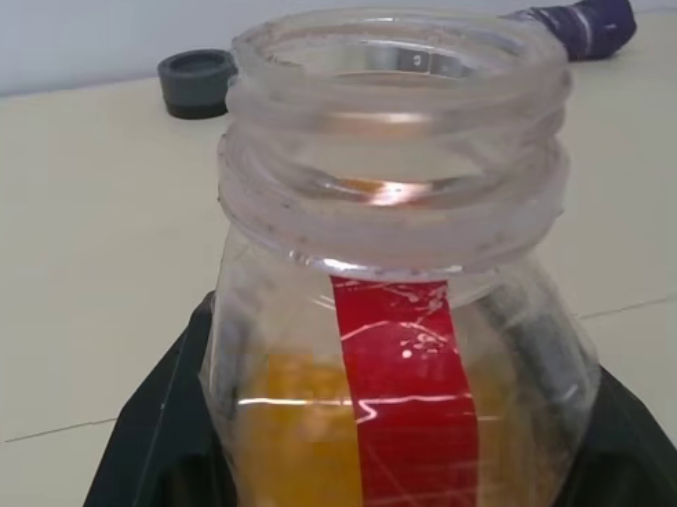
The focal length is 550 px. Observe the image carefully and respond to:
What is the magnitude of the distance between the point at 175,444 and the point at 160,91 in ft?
1.44

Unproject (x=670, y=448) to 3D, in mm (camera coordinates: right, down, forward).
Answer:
(41, 24, 68)

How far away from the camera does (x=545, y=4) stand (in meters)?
0.54

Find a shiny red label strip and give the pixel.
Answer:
(411,449)

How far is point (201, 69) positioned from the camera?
1.298 feet

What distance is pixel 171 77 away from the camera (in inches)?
15.39

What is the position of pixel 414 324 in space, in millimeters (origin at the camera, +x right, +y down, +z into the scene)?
(9, 9, 67)

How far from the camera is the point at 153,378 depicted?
0.230 ft

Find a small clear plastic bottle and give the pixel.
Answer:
(403, 369)

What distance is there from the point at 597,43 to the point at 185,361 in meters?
0.49

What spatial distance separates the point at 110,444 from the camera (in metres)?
0.06

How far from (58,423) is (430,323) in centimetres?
17.9

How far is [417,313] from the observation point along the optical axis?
68 mm

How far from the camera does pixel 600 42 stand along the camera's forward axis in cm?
45.4

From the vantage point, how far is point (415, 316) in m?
0.07
